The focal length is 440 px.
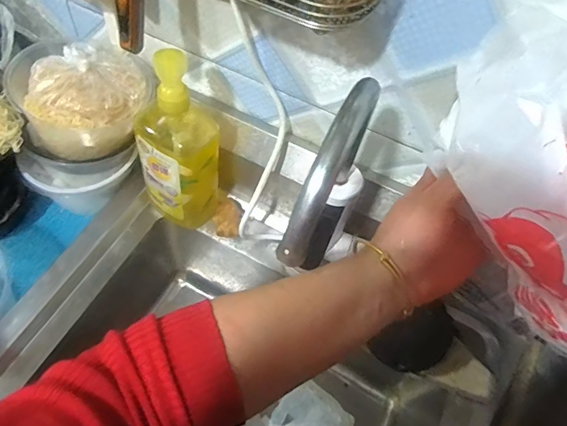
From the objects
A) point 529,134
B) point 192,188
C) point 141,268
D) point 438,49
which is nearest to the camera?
point 529,134

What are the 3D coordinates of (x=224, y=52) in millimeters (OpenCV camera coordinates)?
(-72, -194, 522)

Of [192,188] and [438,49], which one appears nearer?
[438,49]

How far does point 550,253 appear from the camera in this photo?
0.256m

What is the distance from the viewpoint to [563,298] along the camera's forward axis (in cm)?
27.6

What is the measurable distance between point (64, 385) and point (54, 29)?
23.41 inches

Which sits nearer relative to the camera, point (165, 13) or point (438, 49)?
point (438, 49)

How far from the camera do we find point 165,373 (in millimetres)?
263

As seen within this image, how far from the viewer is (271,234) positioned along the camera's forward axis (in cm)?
64.9

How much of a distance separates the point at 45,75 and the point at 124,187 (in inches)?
7.61

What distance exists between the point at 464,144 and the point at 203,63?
0.379m

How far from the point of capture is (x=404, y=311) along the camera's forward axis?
30.4 centimetres

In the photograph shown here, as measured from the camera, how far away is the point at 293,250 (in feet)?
0.949

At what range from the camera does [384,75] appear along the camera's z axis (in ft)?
1.477

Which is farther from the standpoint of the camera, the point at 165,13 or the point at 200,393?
the point at 165,13

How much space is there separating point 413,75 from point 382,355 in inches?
13.74

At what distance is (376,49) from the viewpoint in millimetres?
429

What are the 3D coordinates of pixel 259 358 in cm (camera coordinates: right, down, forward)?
(-1.6, 9.1, 27.6)

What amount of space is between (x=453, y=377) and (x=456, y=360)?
0.072ft

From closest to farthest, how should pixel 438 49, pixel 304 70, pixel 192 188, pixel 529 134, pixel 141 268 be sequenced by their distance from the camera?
pixel 529 134
pixel 438 49
pixel 304 70
pixel 192 188
pixel 141 268

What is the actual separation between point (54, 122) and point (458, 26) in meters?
0.461

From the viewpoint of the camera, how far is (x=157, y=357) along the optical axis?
0.269m

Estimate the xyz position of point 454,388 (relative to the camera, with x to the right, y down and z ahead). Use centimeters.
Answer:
(21.8, 22.5, 57.8)
